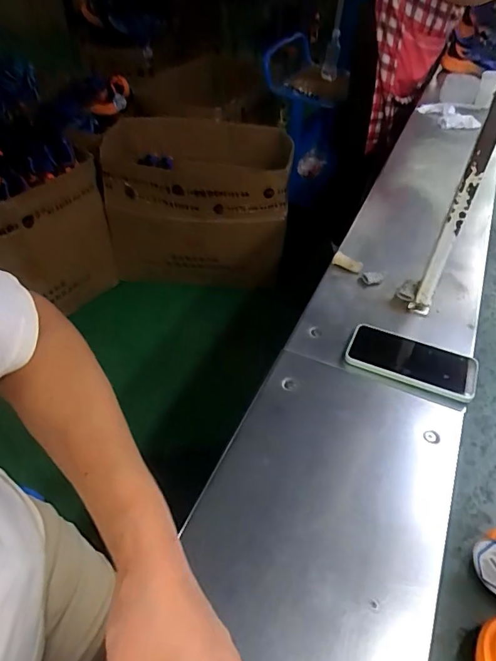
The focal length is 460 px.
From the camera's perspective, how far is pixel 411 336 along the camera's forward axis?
0.644m

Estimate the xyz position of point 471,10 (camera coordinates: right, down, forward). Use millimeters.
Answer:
(665, -952, 1375)

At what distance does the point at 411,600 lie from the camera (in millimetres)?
414

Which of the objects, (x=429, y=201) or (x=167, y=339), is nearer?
(x=429, y=201)

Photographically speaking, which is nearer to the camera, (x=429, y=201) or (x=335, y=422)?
(x=335, y=422)

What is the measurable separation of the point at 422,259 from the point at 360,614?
1.977 ft

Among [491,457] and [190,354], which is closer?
[491,457]

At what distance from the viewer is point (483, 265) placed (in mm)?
785

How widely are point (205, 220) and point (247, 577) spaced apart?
127.5cm

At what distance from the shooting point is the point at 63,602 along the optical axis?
0.425m

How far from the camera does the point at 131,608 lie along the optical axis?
9.65 inches

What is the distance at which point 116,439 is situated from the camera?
0.994 feet

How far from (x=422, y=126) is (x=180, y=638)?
1.287m

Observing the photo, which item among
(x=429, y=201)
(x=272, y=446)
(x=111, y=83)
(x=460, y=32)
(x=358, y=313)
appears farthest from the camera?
(x=111, y=83)

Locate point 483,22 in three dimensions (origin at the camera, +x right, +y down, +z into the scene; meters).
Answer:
(0.734, -0.963, 1.444)

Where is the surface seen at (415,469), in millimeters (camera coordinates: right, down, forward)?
(184, 152, 507)

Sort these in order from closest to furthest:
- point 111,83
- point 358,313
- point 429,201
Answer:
point 358,313, point 429,201, point 111,83

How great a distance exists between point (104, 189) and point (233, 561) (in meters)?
1.365

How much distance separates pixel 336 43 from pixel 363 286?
1.396 metres

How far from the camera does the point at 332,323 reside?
26.46 inches

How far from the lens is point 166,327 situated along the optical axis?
1495 mm

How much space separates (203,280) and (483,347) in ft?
3.971

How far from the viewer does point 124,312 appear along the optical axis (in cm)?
146.1
